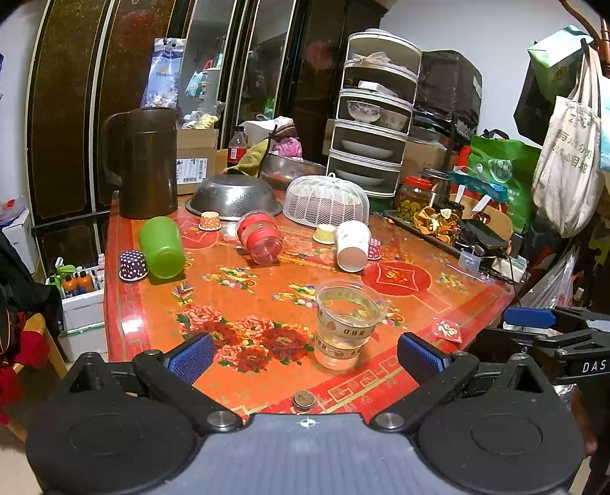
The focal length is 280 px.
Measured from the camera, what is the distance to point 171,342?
0.927 ft

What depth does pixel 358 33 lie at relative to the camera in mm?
598

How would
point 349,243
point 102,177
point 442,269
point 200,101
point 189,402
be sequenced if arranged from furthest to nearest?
1. point 200,101
2. point 102,177
3. point 442,269
4. point 349,243
5. point 189,402

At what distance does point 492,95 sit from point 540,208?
32.82 inches

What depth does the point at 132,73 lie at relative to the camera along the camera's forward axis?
2.509ft

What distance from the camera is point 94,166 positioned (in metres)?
0.879

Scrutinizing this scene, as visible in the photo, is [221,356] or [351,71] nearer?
[221,356]

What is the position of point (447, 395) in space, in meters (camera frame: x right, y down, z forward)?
(0.041, 0.036, 0.068)

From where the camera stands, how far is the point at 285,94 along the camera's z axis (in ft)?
4.087

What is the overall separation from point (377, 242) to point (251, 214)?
9.78 inches

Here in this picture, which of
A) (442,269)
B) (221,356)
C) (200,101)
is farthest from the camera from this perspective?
(200,101)

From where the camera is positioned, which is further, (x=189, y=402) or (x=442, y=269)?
(x=442, y=269)

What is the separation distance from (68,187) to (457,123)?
5.482ft

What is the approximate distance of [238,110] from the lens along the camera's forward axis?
1165 millimetres

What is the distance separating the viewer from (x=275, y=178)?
88.5 cm

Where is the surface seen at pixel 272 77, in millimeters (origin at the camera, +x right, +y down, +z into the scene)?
(-162, -953, 1171)

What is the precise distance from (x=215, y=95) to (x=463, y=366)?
4.474 ft

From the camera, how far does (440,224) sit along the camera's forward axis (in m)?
0.719

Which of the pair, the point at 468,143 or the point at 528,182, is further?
the point at 468,143

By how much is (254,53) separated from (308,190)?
0.972m

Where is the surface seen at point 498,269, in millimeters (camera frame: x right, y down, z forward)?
(484, 1, 589)

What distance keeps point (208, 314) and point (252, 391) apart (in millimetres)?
125

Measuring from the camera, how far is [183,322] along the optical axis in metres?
0.313
